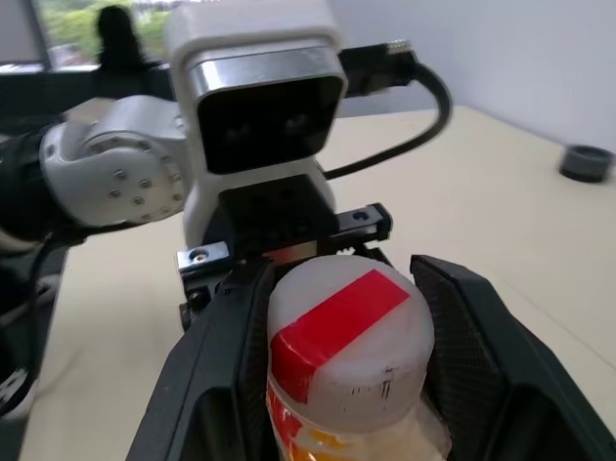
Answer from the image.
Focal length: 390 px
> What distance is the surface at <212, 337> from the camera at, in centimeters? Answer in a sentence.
The camera is separated from the surface at <212, 337> by 6.9 cm.
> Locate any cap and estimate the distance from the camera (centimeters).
<348, 335>, 8.0 cm
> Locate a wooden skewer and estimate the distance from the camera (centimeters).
I can't tell, because I don't see any wooden skewer.
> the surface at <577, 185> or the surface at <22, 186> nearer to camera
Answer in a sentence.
Between the surface at <577, 185> and the surface at <22, 186>, the one more in the foreground is the surface at <22, 186>.
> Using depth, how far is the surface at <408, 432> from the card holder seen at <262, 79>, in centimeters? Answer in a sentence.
No card holder in view, so I can't say.
